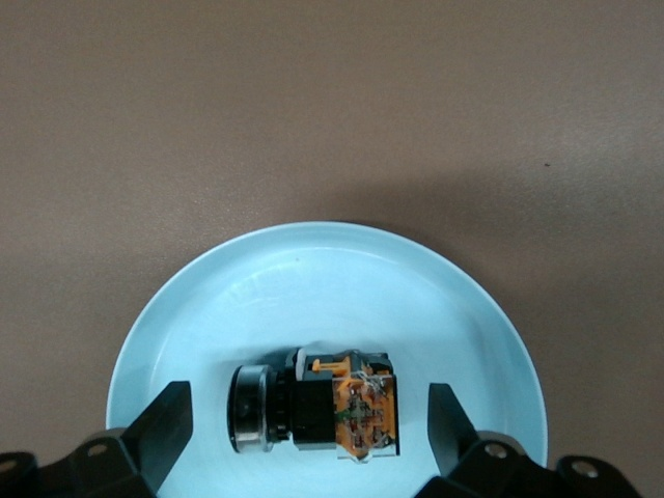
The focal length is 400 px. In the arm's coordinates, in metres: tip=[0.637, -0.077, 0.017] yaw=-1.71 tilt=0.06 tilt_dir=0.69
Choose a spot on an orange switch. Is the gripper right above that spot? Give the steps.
Orange switch: pixel (316, 416)
Going straight down, the gripper lands at: (310, 405)
Gap right in the picture ≈ 0.004 m
Gap up in the picture ≈ 0.000 m
Picture right, in the arm's axes = (cos(yaw), sin(yaw)) = (cos(-1.71), sin(-1.71)) = (-0.139, -0.990)
Picture up, in the arm's axes = (-sin(yaw), cos(yaw)) = (0.990, -0.139)
Move = gap right × picture right + gap up × picture up = 0.004 × (-0.139, -0.990) + 0.000 × (0.990, -0.139) = (-0.001, -0.004) m
Goal = tip + move = (0.637, -0.077) + (-0.001, -0.004) = (0.636, -0.081) m
Length of the move = √((-0.001)² + (-0.004)²) = 0.004 m
Lined up (within 0.02 m)? 0.004 < 0.02, so yes
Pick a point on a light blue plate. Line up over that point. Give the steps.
Light blue plate: pixel (312, 254)
Going straight down, the gripper lands at: (310, 405)
Gap right in the picture ≈ 0.002 m
Gap up in the picture ≈ 0.061 m
Picture right, in the arm's axes = (cos(yaw), sin(yaw)) = (cos(-1.71), sin(-1.71)) = (-0.139, -0.990)
Picture up, in the arm's axes = (-sin(yaw), cos(yaw)) = (0.990, -0.139)
Move = gap right × picture right + gap up × picture up = 0.002 × (-0.139, -0.990) + 0.061 × (0.990, -0.139) = (0.060, -0.010) m
Goal = tip + move = (0.637, -0.077) + (0.060, -0.010) = (0.697, -0.087) m
Length of the move = √(0.060² + (-0.010)²) = 0.061 m
Already lined up (within 0.02 m)? 0.061 ≥ 0.02, so no
